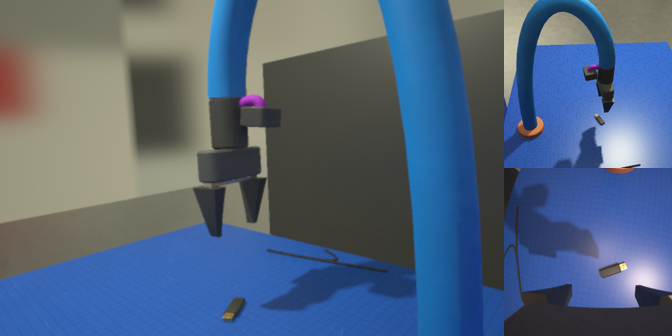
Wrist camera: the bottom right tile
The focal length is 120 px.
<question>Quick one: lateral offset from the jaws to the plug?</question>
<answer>Right by 1.6 cm</answer>
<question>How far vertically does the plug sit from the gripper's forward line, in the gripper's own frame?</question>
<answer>Up by 0.4 cm</answer>
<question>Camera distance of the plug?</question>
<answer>22.9 cm</answer>
